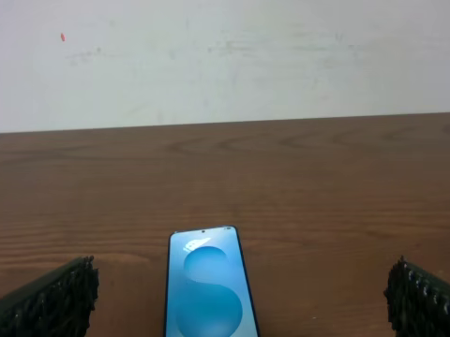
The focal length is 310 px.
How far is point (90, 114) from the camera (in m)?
0.562
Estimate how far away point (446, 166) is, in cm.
47.2
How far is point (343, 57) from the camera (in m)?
0.573
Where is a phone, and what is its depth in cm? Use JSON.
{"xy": [210, 312], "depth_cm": 25.2}
